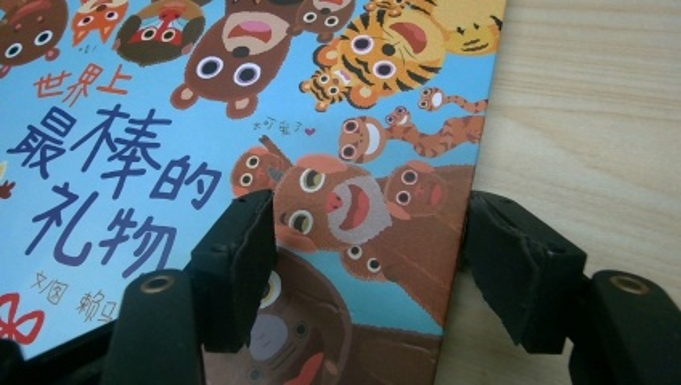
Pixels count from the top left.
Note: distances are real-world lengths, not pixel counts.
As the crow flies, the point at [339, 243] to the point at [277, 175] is 2.9 cm.
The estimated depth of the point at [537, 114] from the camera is 11.8 cm.
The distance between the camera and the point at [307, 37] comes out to 13.3 cm.
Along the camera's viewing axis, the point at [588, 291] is 6.1 cm out.
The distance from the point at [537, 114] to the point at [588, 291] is 7.6 cm.
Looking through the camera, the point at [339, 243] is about 9.4 cm away.
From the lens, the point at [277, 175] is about 10.6 cm away.
